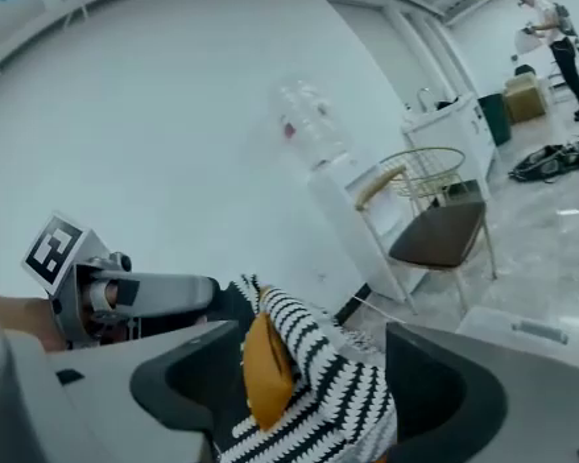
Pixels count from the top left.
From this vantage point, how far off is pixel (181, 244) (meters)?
0.904 meters
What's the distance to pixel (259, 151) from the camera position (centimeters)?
104.7 centimeters
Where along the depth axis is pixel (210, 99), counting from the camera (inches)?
37.8 inches
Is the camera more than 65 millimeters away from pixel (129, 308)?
Yes
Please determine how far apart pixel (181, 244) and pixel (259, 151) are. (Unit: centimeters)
62.5 centimeters
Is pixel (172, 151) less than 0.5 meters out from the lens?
No
